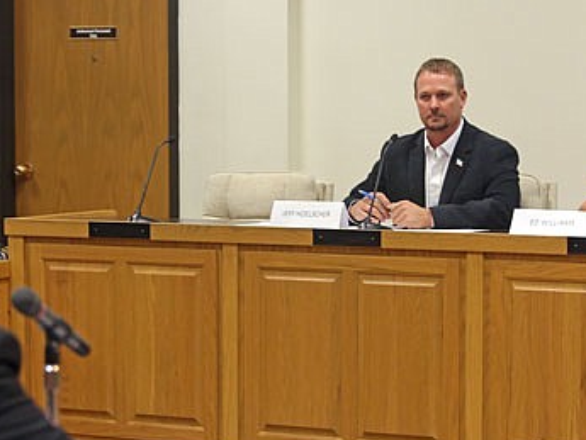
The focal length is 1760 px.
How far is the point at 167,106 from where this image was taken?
346 inches

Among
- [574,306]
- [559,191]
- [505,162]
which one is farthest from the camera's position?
[559,191]

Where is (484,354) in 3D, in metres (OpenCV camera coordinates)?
(0.60, 0.42, 5.51)

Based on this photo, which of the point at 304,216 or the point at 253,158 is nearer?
the point at 304,216

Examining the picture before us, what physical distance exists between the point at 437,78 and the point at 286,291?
114 cm

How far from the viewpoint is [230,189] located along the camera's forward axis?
707cm

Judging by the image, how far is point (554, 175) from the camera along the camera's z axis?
26.3ft

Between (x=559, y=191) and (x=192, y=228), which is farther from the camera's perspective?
(x=559, y=191)

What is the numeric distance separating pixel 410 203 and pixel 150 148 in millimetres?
2966

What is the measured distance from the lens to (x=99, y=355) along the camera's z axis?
6.03m

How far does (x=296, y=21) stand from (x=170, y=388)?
2945 millimetres

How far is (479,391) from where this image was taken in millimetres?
5513

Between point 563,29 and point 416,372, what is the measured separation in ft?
9.31

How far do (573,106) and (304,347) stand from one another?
2701 mm

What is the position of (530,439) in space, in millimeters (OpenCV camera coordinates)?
(736, 678, 5458)

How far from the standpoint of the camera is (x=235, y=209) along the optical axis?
23.1 feet

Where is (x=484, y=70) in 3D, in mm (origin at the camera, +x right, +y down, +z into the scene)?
(880, -685, 8101)

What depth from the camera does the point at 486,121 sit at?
8.13 meters

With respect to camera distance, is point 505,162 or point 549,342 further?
point 505,162

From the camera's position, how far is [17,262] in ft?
20.4

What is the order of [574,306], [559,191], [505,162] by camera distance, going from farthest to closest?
[559,191] → [505,162] → [574,306]

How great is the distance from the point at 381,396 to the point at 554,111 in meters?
2.74

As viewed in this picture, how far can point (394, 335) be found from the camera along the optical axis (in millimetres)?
5623
